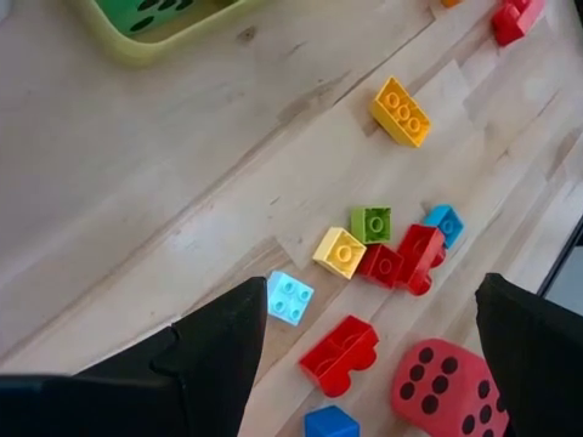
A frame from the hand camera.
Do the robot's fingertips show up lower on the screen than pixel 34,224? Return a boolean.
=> true
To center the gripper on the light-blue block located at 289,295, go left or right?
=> left
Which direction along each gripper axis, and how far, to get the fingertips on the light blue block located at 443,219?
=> 9.8 centimeters to the right; 7.6 centimeters down; 27.6 centimeters forward
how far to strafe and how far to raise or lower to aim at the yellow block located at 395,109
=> 4.3 centimeters to the right; 2.9 centimeters up
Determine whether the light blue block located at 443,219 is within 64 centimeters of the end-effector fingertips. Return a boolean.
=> true
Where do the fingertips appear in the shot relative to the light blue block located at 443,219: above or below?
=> below
